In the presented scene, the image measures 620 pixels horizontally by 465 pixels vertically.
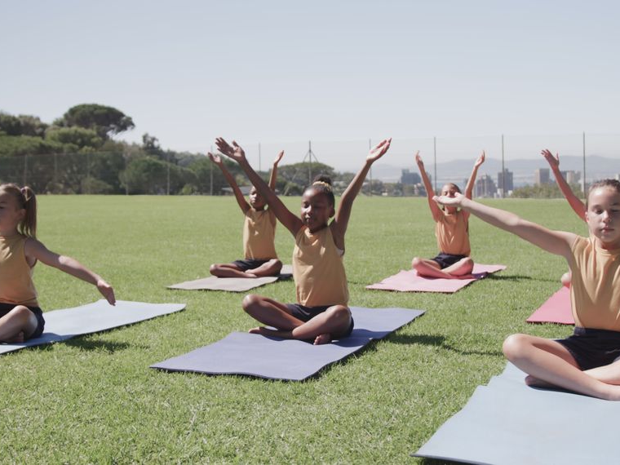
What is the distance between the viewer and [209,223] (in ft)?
66.2

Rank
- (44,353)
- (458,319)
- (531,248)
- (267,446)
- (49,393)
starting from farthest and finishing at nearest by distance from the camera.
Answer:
(531,248) → (458,319) → (44,353) → (49,393) → (267,446)

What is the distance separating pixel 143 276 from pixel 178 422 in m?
6.55

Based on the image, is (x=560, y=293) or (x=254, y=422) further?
(x=560, y=293)

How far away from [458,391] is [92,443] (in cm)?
226

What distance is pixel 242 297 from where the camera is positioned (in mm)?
8452

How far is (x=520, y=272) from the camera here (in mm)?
9866

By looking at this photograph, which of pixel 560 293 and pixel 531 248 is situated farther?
pixel 531 248

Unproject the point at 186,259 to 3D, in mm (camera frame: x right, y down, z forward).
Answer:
(-2171, 467, 12344)

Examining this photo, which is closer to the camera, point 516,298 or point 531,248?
point 516,298

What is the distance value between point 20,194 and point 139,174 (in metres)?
36.8

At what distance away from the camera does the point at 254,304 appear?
604cm

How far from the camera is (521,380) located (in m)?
4.59

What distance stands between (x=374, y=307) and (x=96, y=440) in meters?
4.26

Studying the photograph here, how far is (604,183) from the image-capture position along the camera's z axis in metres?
4.41

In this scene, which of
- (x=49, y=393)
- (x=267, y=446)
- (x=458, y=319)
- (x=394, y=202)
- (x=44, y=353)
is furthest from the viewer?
(x=394, y=202)

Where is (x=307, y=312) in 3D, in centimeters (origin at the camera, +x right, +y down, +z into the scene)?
(-2, 71, 622)

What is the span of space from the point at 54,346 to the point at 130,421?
2.23m

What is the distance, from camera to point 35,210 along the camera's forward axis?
21.4 feet

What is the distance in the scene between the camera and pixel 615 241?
14.8 feet

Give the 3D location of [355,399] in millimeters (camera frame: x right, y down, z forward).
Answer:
(287, 1055, 4394)

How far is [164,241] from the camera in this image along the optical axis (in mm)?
15488

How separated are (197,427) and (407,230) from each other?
13.8 m
